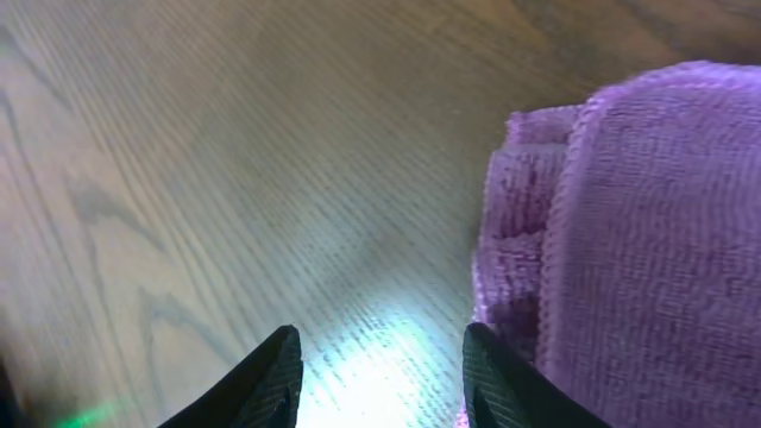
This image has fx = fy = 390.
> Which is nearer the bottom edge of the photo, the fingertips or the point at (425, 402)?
The point at (425, 402) is closer to the bottom edge than the fingertips.
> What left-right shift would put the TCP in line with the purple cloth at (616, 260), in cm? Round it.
That's 7 cm to the right.
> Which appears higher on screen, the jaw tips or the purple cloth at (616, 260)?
The purple cloth at (616, 260) is higher in the photo.
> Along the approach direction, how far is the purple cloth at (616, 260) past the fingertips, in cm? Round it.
2 cm along the approach axis.
